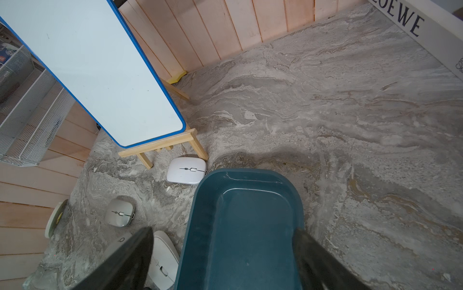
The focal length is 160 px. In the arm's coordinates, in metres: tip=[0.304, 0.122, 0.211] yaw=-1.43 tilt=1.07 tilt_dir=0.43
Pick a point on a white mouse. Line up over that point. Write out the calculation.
White mouse: pixel (119, 212)
Spot straight below the gripper: (283, 242)
Offset right in the picture ≈ -0.397 m
Offset up in the picture ≈ 0.063 m
Picture right, in the arm's axes = (cos(yaw), sin(yaw)) = (cos(-1.43), sin(-1.43)) = (0.140, -0.990)
Picture up, in the arm's axes = (-sin(yaw), cos(yaw)) = (0.990, 0.140)
Move = offset right · picture right + offset up · picture up = -0.397 · (0.140, -0.990) + 0.063 · (0.990, 0.140) = (0.007, 0.402) m
New position = tip + move = (0.304, 0.122) + (0.007, 0.402) = (0.311, 0.524) m
Length of the move = √(0.007² + 0.402²) = 0.402 m
Lined up already (within 0.02 m)? 0.402 ≥ 0.02, so no
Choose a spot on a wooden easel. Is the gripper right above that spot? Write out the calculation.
Wooden easel: pixel (187, 136)
Spot straight below the gripper: (283, 242)
Offset right in the picture ≈ -0.138 m
Offset up in the picture ≈ 0.167 m
Picture right, in the arm's axes = (cos(yaw), sin(yaw)) = (cos(-1.43), sin(-1.43)) = (0.140, -0.990)
Picture up, in the arm's axes = (-sin(yaw), cos(yaw)) = (0.990, 0.140)
Move = offset right · picture right + offset up · picture up = -0.138 · (0.140, -0.990) + 0.167 · (0.990, 0.140) = (0.146, 0.160) m
New position = tip + move = (0.304, 0.122) + (0.146, 0.160) = (0.450, 0.282) m
Length of the move = √(0.146² + 0.160²) = 0.217 m
Lined up (within 0.02 m)? 0.217 ≥ 0.02, so no
